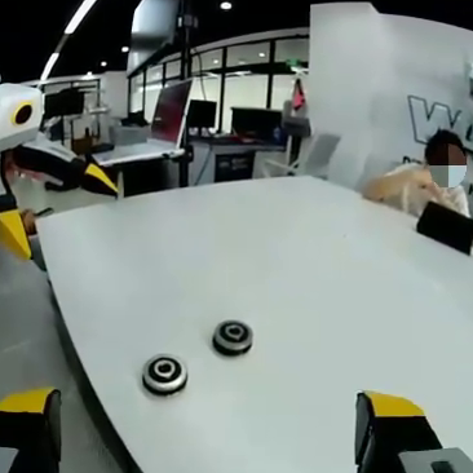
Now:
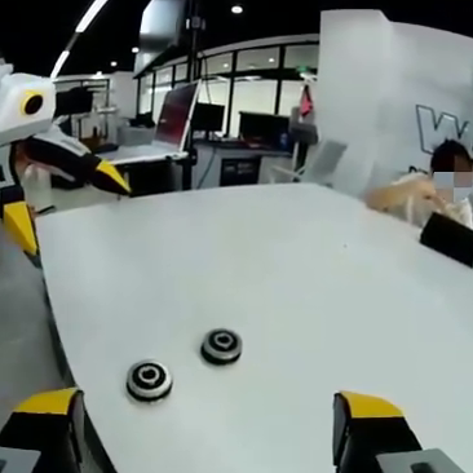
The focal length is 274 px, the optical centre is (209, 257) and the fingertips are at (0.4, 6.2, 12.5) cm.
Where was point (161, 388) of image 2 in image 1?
[177, 382]
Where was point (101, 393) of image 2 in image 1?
[117, 389]
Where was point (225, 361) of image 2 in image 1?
[237, 352]
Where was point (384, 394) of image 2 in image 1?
[404, 393]
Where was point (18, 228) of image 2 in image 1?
[13, 235]
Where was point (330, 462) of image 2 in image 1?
[352, 460]
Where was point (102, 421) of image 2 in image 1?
[121, 417]
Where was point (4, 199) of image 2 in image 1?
out of view
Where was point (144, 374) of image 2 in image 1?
[159, 368]
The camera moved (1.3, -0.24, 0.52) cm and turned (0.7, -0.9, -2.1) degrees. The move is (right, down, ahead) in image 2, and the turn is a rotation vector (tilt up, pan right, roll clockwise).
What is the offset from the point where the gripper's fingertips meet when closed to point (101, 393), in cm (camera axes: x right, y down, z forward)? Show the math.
Match in image 1: (117, 389)
Lens distortion: too large to triangulate
Depth: about 22.2 cm
Right of the camera: about -10.2 cm
Down from the camera: about 12.9 cm
Offset = (right, down, depth) - fingertips = (-10.2, 12.9, 22.2) - (0.4, 6.2, 12.5) = (-10.6, 6.7, 9.7) cm
Is that point where the fingertips would close? no
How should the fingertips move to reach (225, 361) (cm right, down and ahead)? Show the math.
Match in image 1: (237, 352)
Lens distortion: small
Without the rotation = (237, 352) rotated by (-0.7, 0.9, 2.1) degrees = (238, 357)
Shift in x = 238 - 225 = 13 px
Pixels from centre = 238 - 209 = 29 px
Depth = (focal length * move right - pixels from centre * move ahead) / shift = (274 * 1.3 - 29 * 0.52) / 13 = (356.2 - 15.08) / 13 = 341.12 / 13 = 26.2 cm
Right of the camera: about 1.6 cm
Down from the camera: about 10.5 cm
Offset = (right, down, depth) - fingertips = (1.6, 10.5, 26.2) - (0.4, 6.2, 12.5) = (1.2, 4.3, 13.7) cm
Is that point where the fingertips would close? no
